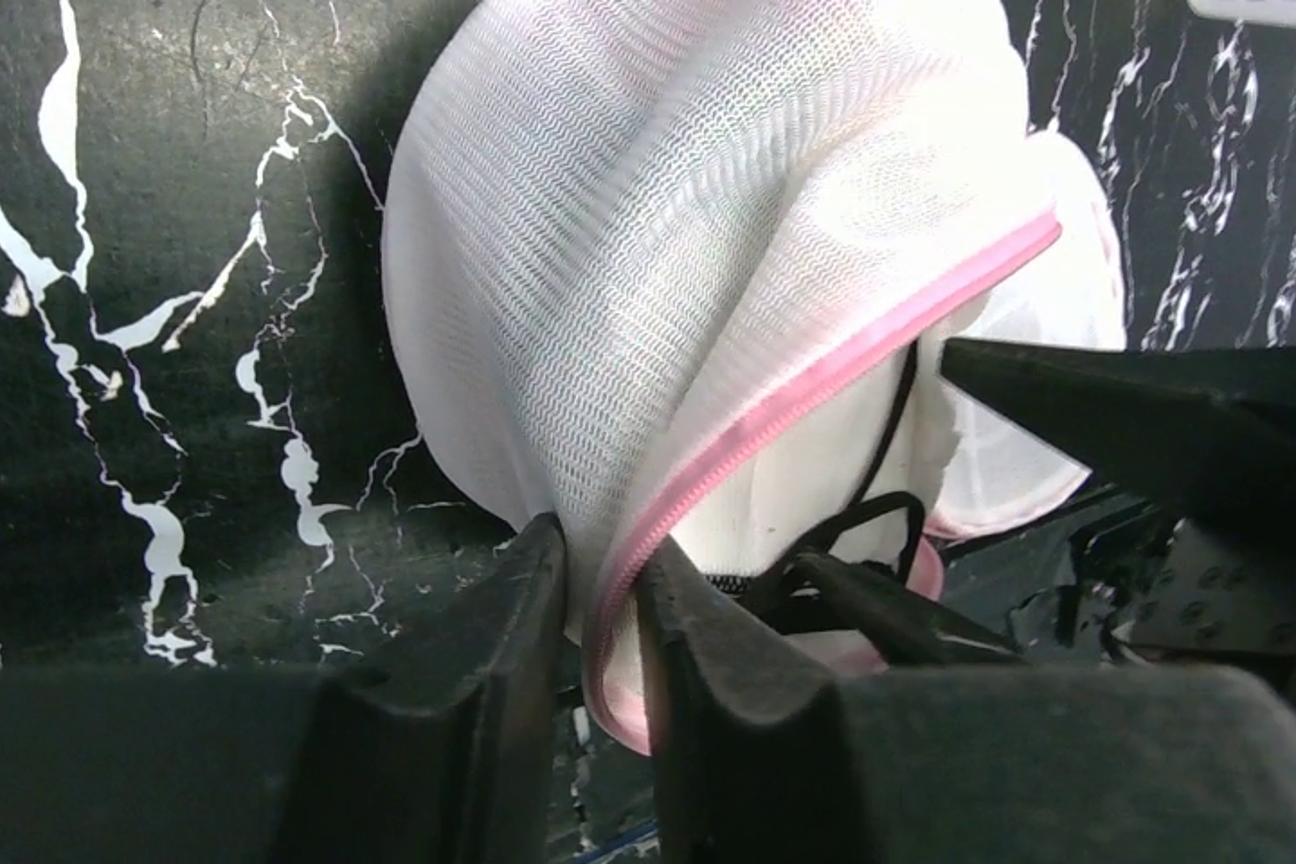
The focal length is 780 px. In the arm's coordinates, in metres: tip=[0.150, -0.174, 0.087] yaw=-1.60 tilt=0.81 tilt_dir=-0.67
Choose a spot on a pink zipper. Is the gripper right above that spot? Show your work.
Pink zipper: at (1014, 251)
Going straight down, the gripper lands at: (454, 444)
Offset right in the image ≈ 0.047 m
Offset up in the image ≈ 0.052 m
Image right, in the arm's axes = (cos(yaw), sin(yaw)) = (cos(-1.60), sin(-1.60)) = (-0.029, -1.000)
Image up, in the arm's axes = (-sin(yaw), cos(yaw)) = (1.000, -0.029)
Move = offset right * image right + offset up * image up = 0.047 * (-0.029, -1.000) + 0.052 * (1.000, -0.029) = (0.051, -0.049) m
Goal = tip + move = (0.150, -0.174) + (0.051, -0.049) = (0.201, -0.223) m
Length of the move = sqrt(0.051^2 + (-0.049)^2) = 0.071 m
Lined up (within 0.02 m)? 0.071 >= 0.02, so no
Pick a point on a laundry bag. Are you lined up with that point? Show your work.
Laundry bag: at (733, 193)
Going straight down, the gripper lands at: (454, 444)
Offset right in the image ≈ 0.014 m
Offset up in the image ≈ 0.061 m
Image right, in the arm's axes = (cos(yaw), sin(yaw)) = (cos(-1.60), sin(-1.60)) = (-0.029, -1.000)
Image up, in the arm's axes = (-sin(yaw), cos(yaw)) = (1.000, -0.029)
Move = offset right * image right + offset up * image up = 0.014 * (-0.029, -1.000) + 0.061 * (1.000, -0.029) = (0.061, -0.016) m
Goal = tip + move = (0.150, -0.174) + (0.061, -0.016) = (0.211, -0.190) m
Length of the move = sqrt(0.061^2 + (-0.016)^2) = 0.063 m
Lined up (within 0.02 m)? 0.063 >= 0.02, so no
